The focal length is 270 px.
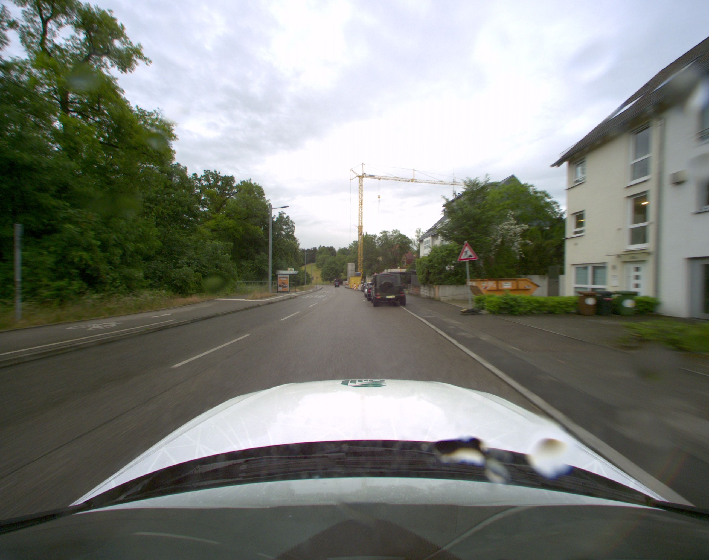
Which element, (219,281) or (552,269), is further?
(219,281)

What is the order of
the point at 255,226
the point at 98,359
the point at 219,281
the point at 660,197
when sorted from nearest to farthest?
the point at 98,359
the point at 660,197
the point at 219,281
the point at 255,226

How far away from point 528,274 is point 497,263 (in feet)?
7.51

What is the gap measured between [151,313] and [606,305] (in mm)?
18668

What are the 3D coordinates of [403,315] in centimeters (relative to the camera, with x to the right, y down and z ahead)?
(190, 160, 1156)

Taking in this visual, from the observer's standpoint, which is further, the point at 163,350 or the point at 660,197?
the point at 660,197

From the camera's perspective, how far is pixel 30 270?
9.19 metres

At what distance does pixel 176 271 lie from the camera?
19286mm

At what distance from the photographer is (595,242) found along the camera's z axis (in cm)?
1337

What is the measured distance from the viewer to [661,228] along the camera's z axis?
405 inches

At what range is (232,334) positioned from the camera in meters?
8.10

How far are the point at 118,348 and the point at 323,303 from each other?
13.2 metres

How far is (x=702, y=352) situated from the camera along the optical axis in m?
4.87

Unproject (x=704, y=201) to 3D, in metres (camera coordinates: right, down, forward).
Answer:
(11.95, -2.63, 9.19)

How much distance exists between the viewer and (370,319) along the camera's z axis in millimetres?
10534

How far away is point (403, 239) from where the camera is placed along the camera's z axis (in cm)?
7713

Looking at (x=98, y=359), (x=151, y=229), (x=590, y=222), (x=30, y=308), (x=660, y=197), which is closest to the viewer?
(x=98, y=359)

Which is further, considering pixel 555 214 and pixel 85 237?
pixel 555 214

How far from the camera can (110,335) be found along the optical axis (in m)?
7.31

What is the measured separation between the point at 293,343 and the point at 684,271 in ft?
45.5

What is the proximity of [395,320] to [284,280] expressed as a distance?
24.3 meters

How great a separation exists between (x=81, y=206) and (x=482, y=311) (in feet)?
62.7

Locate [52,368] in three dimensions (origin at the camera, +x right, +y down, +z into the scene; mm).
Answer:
(-5819, 1691, 5037)
